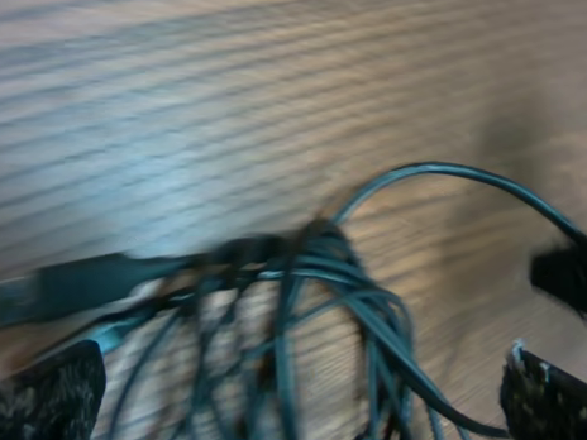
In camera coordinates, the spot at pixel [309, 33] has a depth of 17.7cm.
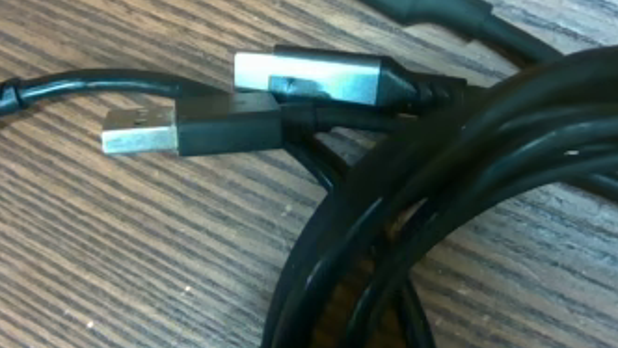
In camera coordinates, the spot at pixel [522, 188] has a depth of 9.5cm.
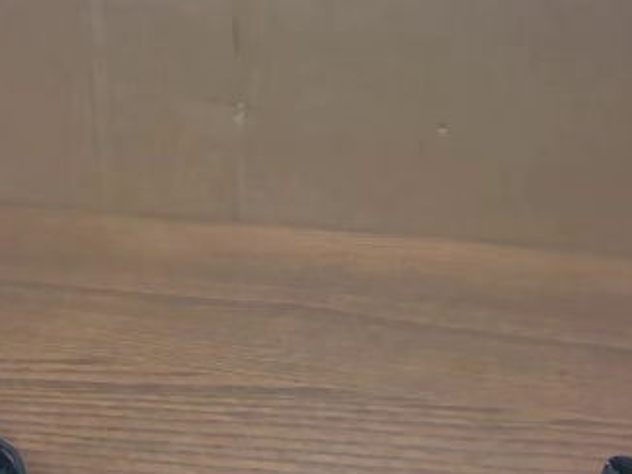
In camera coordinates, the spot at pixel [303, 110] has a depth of 58.6cm.
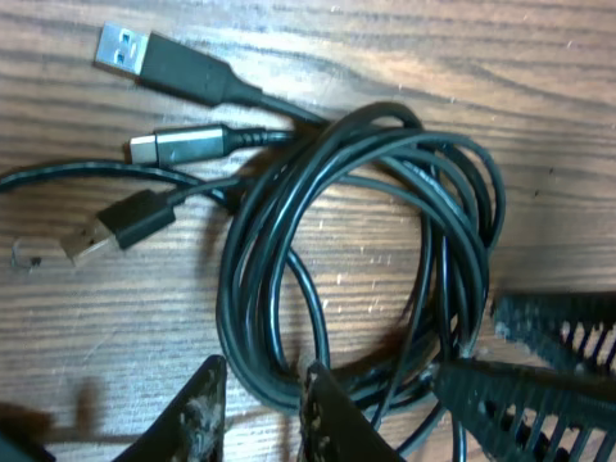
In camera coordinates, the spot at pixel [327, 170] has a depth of 12.9cm.
